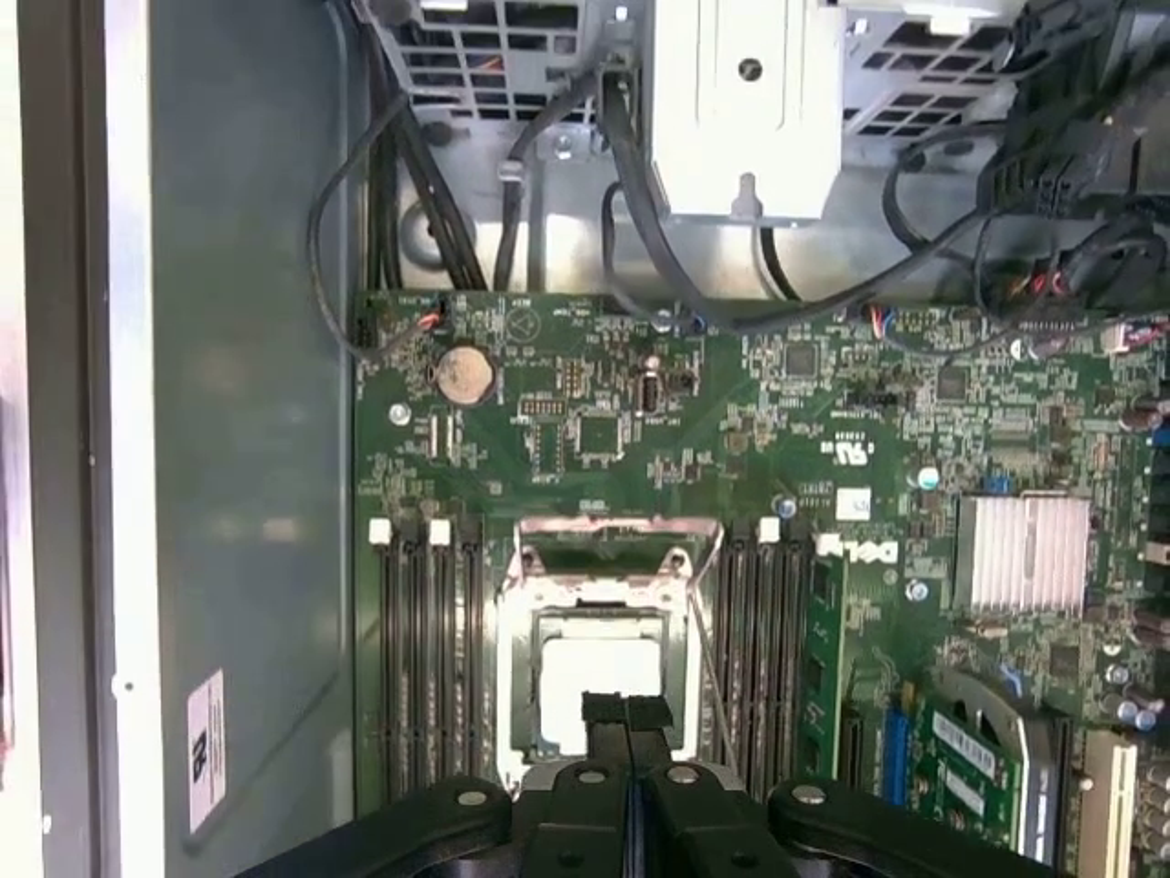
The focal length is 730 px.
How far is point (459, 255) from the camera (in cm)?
27.2
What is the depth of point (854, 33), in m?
0.192
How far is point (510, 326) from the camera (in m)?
0.264
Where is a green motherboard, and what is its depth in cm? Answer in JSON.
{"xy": [850, 461], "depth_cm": 27.3}
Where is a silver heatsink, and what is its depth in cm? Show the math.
Pixel: (1021, 562)
Edge pixels: (958, 555), (1086, 555)
Size in the image = 1086 - 958 = 128 px
Real size ≈ 4.8 cm
Distance from the camera = focal length × real size / size in the image = 730 × 4.8 / 128 = 27.4 cm
